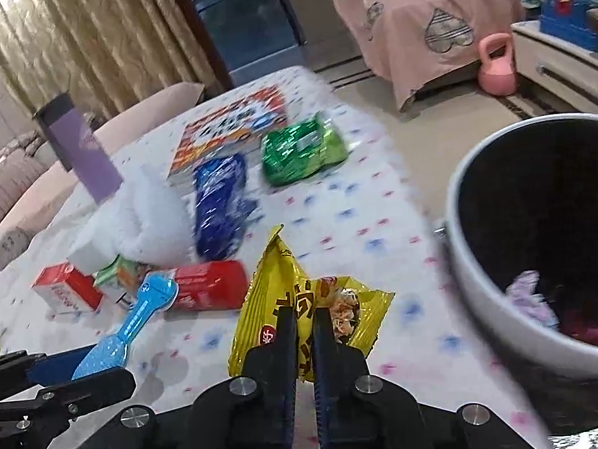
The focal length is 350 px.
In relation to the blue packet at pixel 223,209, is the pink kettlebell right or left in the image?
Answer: Right
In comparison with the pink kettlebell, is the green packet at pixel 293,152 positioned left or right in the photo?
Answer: Left
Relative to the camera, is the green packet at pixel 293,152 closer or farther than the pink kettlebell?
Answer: Closer
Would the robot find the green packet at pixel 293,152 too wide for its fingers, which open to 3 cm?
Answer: Yes
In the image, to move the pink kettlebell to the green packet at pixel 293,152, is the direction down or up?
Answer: Down
